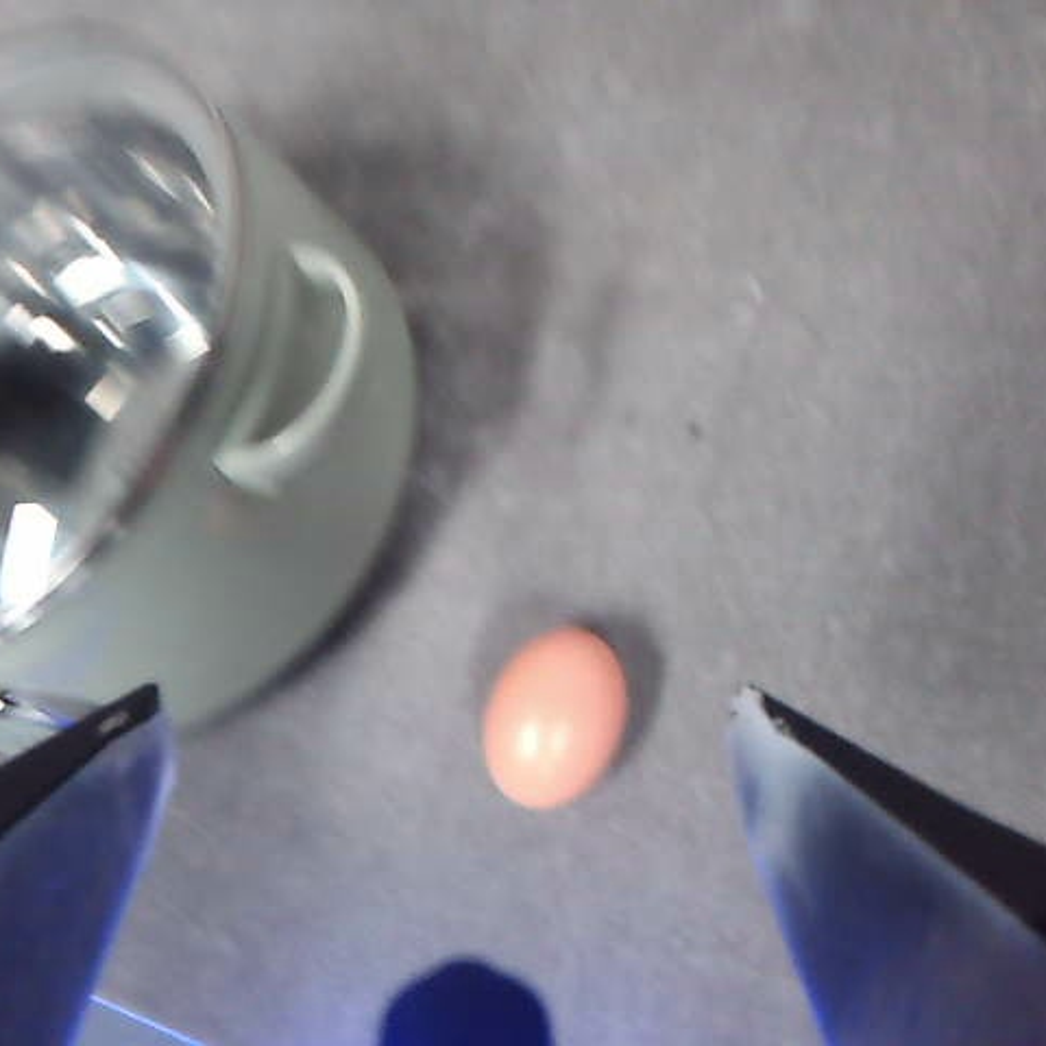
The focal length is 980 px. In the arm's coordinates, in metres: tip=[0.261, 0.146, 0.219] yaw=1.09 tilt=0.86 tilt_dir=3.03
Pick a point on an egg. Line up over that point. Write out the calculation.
Egg: at (556, 707)
Spot straight below the gripper: (700, 852)
Gap right in the picture ≈ -0.035 m
Gap up in the picture ≈ 0.041 m
Picture right, in the arm's axes = (cos(yaw), sin(yaw)) = (cos(1.09), sin(1.09)) = (0.462, 0.887)
Picture up, in the arm's axes = (-sin(yaw), cos(yaw)) = (-0.887, 0.462)
Move = gap right × picture right + gap up × picture up = -0.035 × (0.462, 0.887) + 0.041 × (-0.887, 0.462) = (-0.053, -0.012) m
New position = tip + move = (0.261, 0.146) + (-0.053, -0.012) = (0.208, 0.134) m
Length of the move = √((-0.053)² + (-0.012)²) = 0.054 m
Lined up before the move (within 0.02 m)? 0.054 ≥ 0.02, so no
